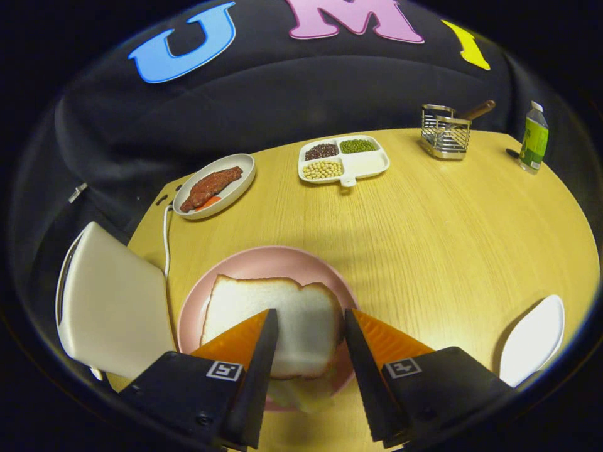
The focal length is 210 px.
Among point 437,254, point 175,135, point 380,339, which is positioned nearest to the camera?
point 380,339

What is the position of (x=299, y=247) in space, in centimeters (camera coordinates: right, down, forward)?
(-0.3, 2.9, 25.1)

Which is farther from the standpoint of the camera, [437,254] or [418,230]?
[418,230]

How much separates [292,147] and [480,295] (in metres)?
0.48

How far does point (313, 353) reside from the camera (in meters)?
0.13

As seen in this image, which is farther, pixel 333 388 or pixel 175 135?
pixel 175 135

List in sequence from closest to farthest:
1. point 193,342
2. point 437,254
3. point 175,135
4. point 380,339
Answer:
point 380,339
point 193,342
point 437,254
point 175,135

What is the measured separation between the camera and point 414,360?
0.06 meters

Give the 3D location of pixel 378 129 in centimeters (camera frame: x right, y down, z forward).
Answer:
(19.9, -29.6, 46.3)

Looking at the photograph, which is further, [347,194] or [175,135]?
[175,135]

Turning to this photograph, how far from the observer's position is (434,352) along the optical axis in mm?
62

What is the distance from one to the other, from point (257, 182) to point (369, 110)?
1.141ft

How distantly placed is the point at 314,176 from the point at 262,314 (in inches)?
9.85

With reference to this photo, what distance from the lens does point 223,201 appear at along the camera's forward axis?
0.34 metres

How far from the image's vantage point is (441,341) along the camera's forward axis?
0.13 meters

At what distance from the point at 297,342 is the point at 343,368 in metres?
0.04

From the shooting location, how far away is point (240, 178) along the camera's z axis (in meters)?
0.41

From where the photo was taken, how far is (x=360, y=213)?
261mm

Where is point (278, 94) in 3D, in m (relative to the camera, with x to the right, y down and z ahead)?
(-0.059, -0.359, 0.392)

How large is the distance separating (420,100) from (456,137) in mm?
206

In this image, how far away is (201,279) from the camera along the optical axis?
213mm

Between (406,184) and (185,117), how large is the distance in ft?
1.85

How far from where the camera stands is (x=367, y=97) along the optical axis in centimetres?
38.8
